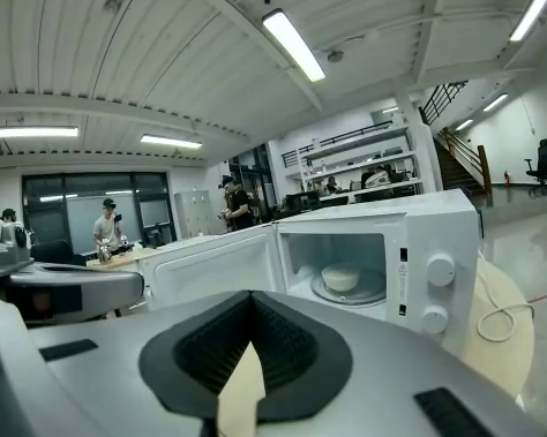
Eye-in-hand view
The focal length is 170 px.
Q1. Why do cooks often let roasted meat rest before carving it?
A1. So it keeps more of its juices

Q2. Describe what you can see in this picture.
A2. A white microwave with a bowl inside sits on a table in front of my gripper, in a large room with people, shelves and a staircase in the background.

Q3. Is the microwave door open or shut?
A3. Open

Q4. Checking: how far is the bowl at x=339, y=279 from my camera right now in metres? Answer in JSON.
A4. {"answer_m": 0.42}

